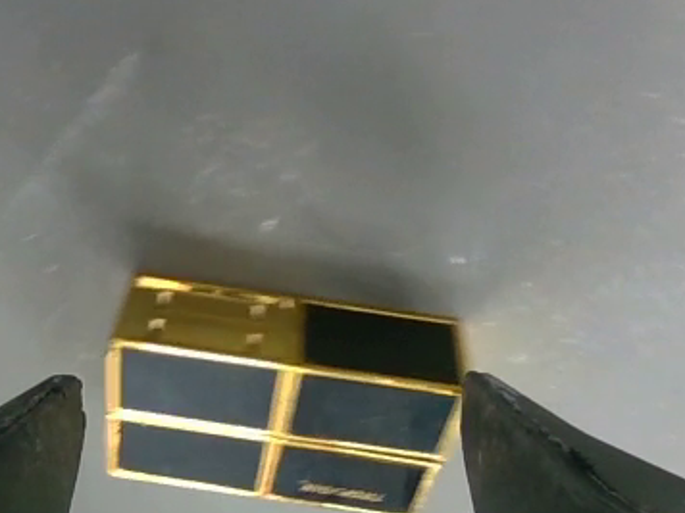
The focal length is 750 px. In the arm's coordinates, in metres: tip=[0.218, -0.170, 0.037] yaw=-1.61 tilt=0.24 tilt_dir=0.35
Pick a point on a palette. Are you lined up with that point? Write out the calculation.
Palette: pixel (283, 392)
Going straight down, the gripper lands at: (271, 377)
Offset right in the image ≈ 0.003 m
Offset up in the image ≈ -0.004 m
Image right, in the arm's axes = (cos(yaw), sin(yaw)) = (cos(-1.61), sin(-1.61)) = (-0.039, -0.999)
Image up, in the arm's axes = (-sin(yaw), cos(yaw)) = (0.999, -0.039)
Move = offset right × image right + offset up × image up = 0.003 × (-0.039, -0.999) + (-0.004) × (0.999, -0.039) = (-0.004, -0.003) m
Target = tip + move = (0.218, -0.170) + (-0.004, -0.003) = (0.214, -0.173) m
Length of the move = √((-0.004)² + (-0.003)²) = 0.005 m
Lined up (within 0.02 m)? 0.005 < 0.02, so yes
